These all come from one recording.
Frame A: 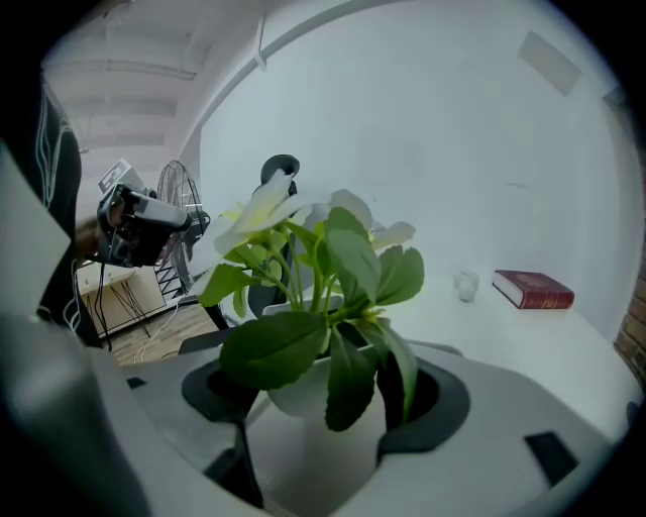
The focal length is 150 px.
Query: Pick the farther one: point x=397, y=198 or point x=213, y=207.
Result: Point x=213, y=207.
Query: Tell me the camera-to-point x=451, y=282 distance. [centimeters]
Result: 37.3 centimetres.
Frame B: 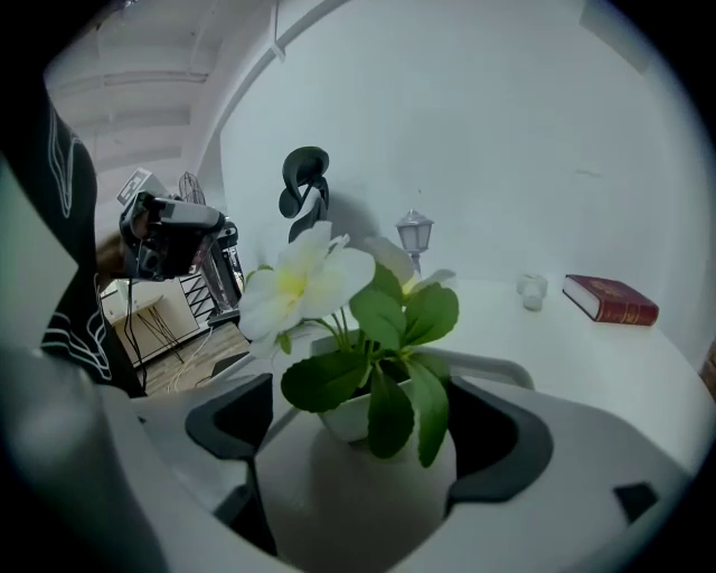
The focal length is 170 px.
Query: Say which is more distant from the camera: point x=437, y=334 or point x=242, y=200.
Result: Point x=242, y=200.
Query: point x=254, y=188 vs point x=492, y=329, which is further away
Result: Point x=254, y=188.
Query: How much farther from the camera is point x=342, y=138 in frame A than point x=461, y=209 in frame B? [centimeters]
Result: 9.0 centimetres.
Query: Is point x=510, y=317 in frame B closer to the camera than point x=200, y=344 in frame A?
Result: Yes.
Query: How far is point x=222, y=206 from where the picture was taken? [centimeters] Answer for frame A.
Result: 98.9 centimetres.
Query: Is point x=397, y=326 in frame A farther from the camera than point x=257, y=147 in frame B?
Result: No.
